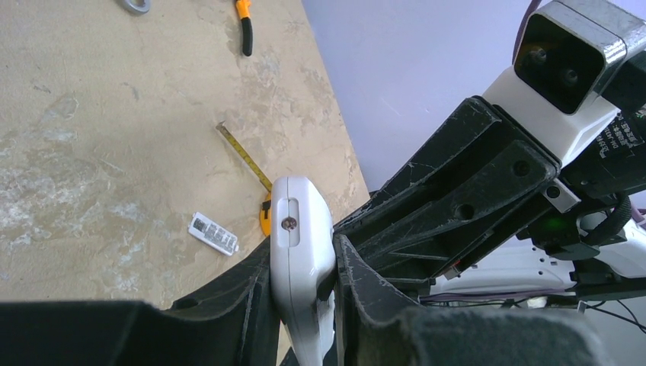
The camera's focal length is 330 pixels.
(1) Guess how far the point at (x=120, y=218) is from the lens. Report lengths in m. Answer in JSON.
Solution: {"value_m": 0.260}
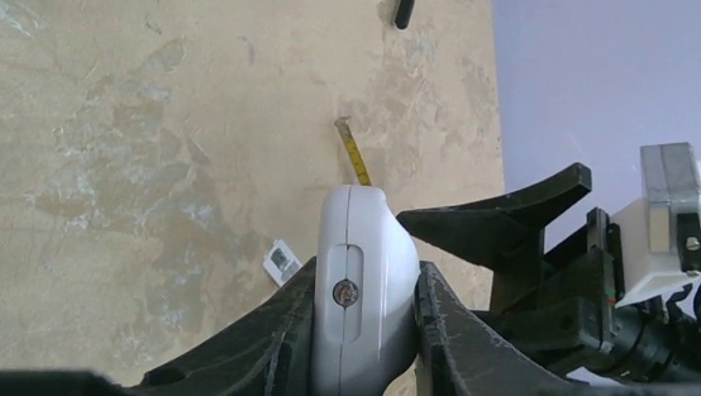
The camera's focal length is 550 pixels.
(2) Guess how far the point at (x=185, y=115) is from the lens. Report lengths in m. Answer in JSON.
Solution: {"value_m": 0.310}
